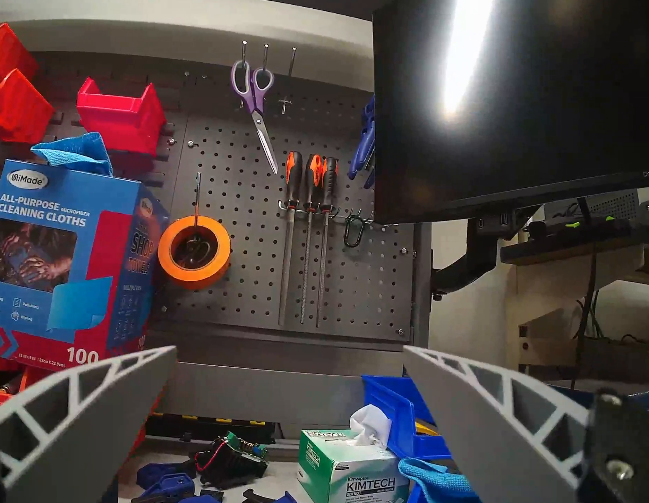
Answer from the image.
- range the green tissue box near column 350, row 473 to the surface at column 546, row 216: 63 cm.
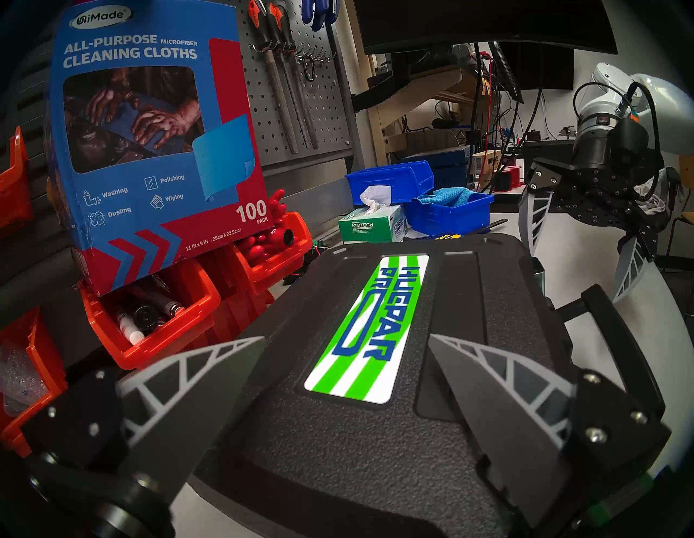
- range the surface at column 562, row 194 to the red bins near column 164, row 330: 40 cm.
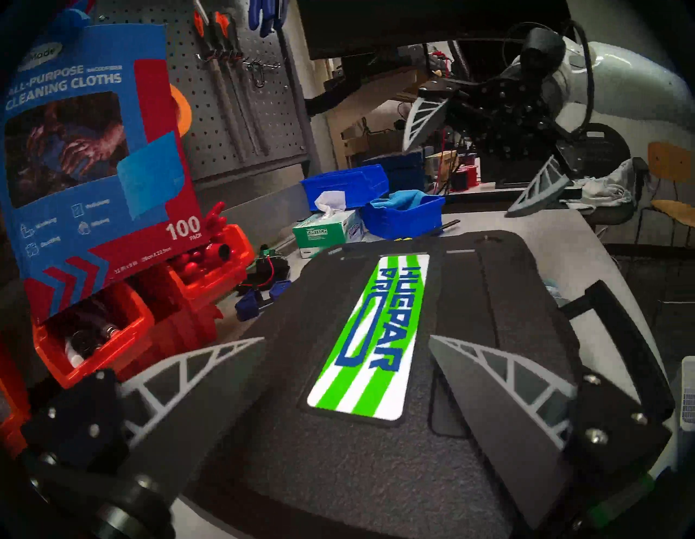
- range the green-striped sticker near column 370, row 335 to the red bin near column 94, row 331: 26 cm.
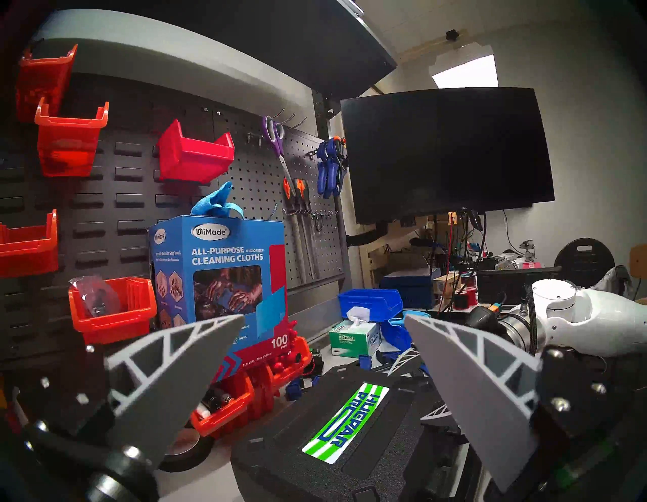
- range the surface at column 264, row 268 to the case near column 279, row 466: 27 cm.
